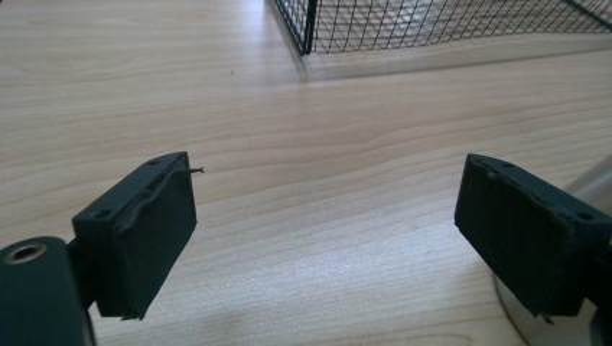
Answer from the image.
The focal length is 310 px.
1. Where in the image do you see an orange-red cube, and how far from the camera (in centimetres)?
I don't see any orange-red cube in this image.
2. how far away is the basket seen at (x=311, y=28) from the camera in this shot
Around 23.3cm.
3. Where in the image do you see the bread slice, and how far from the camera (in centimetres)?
I can't answer that: there isn't a bread slice in the photo.
